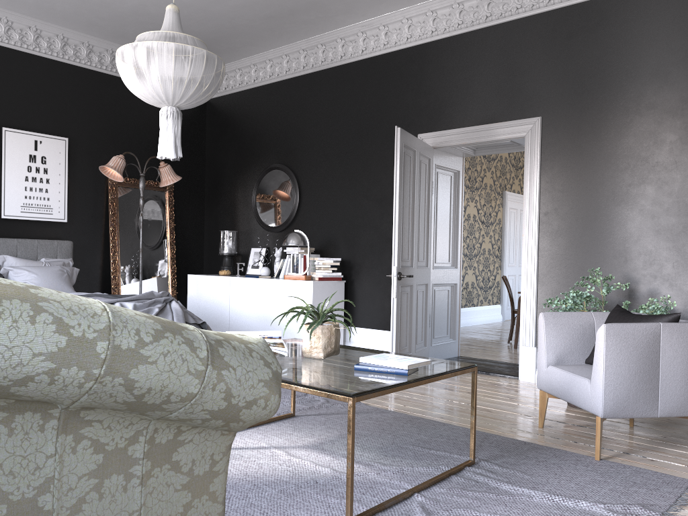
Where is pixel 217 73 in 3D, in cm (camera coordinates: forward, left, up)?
(436, 93, 144)

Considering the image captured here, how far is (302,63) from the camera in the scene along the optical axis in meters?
7.66

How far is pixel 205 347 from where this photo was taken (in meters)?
1.24

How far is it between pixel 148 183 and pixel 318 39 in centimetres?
306

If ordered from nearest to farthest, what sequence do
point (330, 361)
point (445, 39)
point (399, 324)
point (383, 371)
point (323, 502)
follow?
1. point (323, 502)
2. point (383, 371)
3. point (330, 361)
4. point (399, 324)
5. point (445, 39)

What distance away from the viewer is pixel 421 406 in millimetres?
4638

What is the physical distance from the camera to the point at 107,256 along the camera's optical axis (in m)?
7.93

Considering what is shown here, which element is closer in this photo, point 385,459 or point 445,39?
point 385,459

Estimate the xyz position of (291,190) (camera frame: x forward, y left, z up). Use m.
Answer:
(7.82, 0.68, 1.04)

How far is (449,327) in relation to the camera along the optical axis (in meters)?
6.94

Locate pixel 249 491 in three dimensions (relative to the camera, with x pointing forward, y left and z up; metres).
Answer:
(2.87, 0.45, -1.07)

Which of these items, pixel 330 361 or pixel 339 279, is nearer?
pixel 330 361

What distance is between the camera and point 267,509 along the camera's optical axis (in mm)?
2667

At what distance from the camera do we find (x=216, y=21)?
276 inches

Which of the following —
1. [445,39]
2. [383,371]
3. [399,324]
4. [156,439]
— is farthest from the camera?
[445,39]

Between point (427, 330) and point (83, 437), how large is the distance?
5.39 metres

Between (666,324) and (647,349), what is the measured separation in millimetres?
191

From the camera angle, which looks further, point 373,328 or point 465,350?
point 465,350

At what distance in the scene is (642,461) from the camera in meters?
3.45

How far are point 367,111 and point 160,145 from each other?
10.6 ft

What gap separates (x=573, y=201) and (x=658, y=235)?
785mm

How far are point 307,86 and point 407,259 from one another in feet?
10.2

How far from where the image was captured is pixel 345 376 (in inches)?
114
